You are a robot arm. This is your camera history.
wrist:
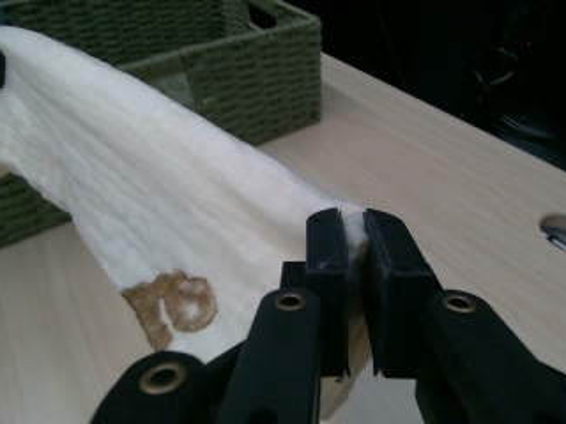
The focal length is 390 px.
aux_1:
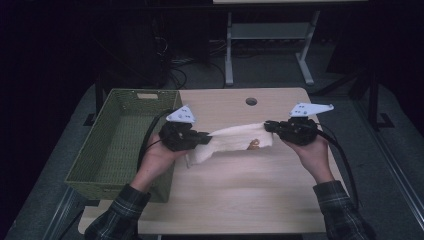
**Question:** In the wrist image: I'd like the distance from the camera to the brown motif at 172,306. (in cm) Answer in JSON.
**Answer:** {"answer_cm": 14}

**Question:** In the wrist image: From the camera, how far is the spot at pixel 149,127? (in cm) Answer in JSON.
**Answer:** {"answer_cm": 13}

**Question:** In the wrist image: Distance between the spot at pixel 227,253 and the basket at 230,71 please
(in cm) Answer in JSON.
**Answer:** {"answer_cm": 30}

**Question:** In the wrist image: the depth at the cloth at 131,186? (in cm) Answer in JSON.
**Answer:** {"answer_cm": 14}

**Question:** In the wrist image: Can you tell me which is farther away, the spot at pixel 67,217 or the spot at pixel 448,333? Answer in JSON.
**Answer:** {"answer": "spot at pixel 67,217"}

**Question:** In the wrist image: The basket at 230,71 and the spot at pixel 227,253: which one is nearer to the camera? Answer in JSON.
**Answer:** {"answer": "spot at pixel 227,253"}

